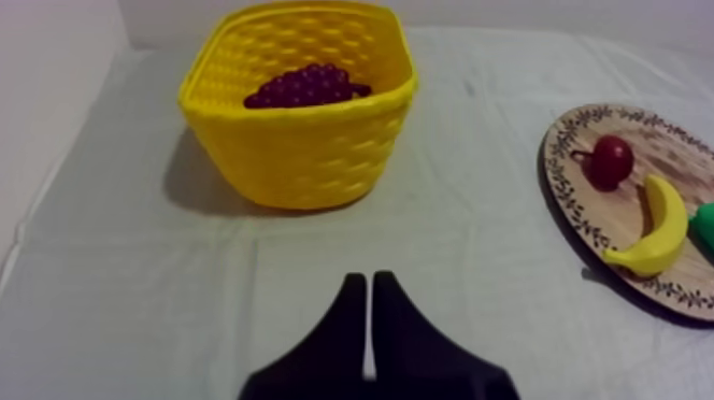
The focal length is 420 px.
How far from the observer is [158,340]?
11.05 inches

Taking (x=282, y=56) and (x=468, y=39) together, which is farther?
(x=468, y=39)

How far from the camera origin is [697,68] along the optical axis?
61.6cm

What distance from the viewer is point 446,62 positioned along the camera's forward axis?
560 millimetres

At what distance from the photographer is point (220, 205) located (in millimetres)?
376

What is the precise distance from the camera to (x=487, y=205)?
37.4 cm

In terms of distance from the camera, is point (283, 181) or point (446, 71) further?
point (446, 71)

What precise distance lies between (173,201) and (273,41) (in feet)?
0.720

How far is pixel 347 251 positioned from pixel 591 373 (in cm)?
22.1

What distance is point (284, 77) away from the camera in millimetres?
429

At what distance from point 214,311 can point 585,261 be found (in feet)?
1.035

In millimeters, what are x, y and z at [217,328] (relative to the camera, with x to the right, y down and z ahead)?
(-105, 97, 291)

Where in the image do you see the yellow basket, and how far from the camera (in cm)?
[302,158], 30.9 cm

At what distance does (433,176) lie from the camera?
401 mm

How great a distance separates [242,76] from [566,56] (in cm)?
50.5

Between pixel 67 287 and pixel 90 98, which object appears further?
pixel 90 98

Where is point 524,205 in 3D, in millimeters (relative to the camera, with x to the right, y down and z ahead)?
(159, 5, 373)

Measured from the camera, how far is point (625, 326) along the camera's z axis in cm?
27.9
